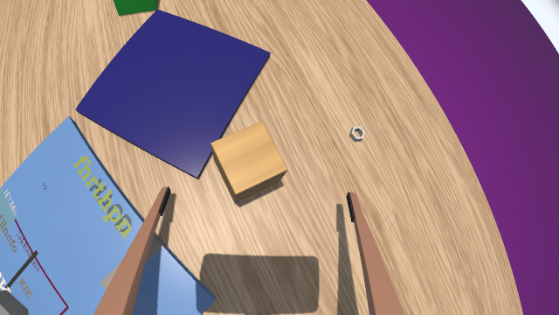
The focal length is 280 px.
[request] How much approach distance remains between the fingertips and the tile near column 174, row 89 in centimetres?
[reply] 6.3
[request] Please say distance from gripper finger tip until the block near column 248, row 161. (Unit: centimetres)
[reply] 1.9
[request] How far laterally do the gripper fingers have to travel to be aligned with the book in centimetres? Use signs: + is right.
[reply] -10.6
